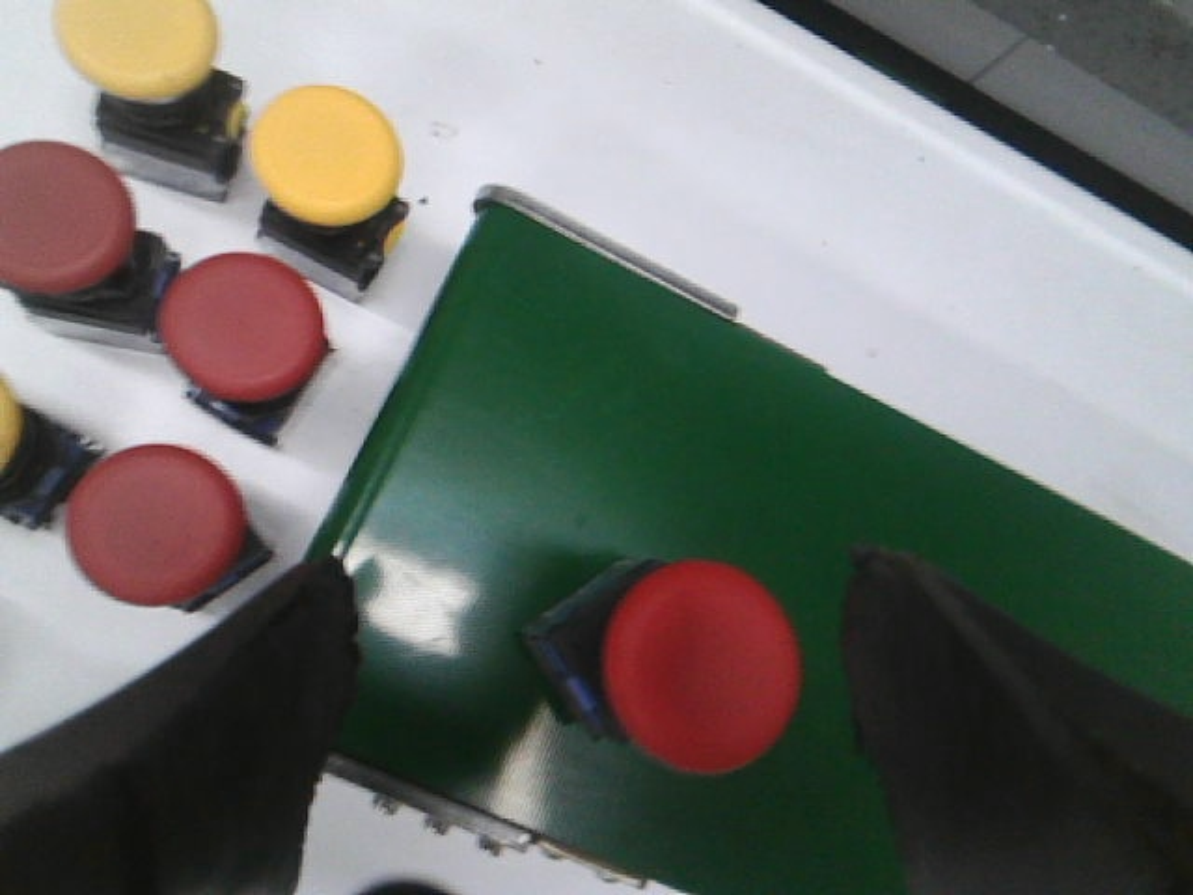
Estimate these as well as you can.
<question>After an up-down flip of the picture, where would the red button at <701, 647> sit relative to the yellow button at <325, 150>: left or right?</question>
<answer>Right.</answer>
<question>If the red button at <701, 647> tows the yellow button at <325, 150> behind it, which way is the pair heading in the image, left or right?</question>
<answer>Right.</answer>
<question>Treated as a south-up map, would the red button at <701, 647> lie to the north of the yellow button at <325, 150>?</question>
<answer>Yes.</answer>
